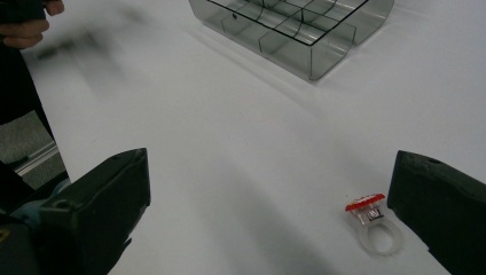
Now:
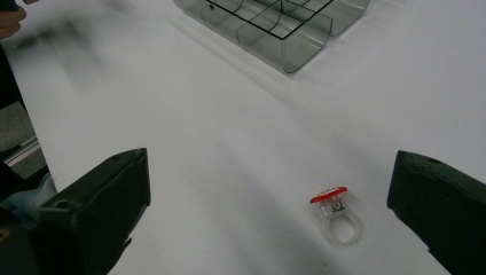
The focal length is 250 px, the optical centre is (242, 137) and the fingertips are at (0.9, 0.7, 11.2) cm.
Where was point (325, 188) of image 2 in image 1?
[359, 195]
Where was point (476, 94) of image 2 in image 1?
out of view
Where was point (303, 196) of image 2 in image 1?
[336, 204]
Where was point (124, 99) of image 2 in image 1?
[144, 106]
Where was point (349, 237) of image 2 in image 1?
[387, 248]
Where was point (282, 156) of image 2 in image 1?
[311, 163]
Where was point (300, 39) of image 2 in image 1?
[324, 47]
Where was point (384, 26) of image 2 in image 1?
[406, 35]
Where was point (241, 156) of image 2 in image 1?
[266, 163]
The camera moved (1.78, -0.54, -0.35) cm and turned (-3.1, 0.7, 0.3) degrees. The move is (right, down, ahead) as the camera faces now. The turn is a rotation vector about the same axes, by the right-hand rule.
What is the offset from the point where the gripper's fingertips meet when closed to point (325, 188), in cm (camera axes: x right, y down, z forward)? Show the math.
Match in image 1: (359, 195)
Lens distortion: small
Corrected for the turn = (359, 195) rotated by (3.1, -0.7, -0.3) degrees = (354, 180)
Shift in x = 354 - 325 = 29 px
Pixels from centre = 354 - 242 = 112 px
Depth = (focal length · move right - pixels from centre · move ahead) / shift = (250 · 1.78 - 112 · (-0.35)) / 29 = (445 - (-39.2)) / 29 = 484.2 / 29 = 16.7 cm
Right of the camera = (x - centre x) · depth / focal length = (325 - 242) · 16.7 / 250 = 5.5 cm
Down from the camera = (y - centre y) · depth / focal length = (188 - 137) · 16.7 / 250 = 3.4 cm
Offset = (right, down, depth) - fingertips = (5.5, 3.4, 16.7) - (0.9, 0.7, 11.2) = (4.6, 2.7, 5.5) cm
Is that point where the fingertips would close? no
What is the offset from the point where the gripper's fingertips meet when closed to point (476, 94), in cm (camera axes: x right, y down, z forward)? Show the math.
Match in image 1: out of view, so can't triangulate
Estimated depth ≈ 18.1 cm
Right of the camera ≈ 17.1 cm
Down from the camera ≈ -3.1 cm
Offset = (right, down, depth) - fingertips = (17.1, -3.1, 18.1) - (0.9, 0.7, 11.2) = (16.2, -3.8, 6.9) cm
Is that point where the fingertips would close? no
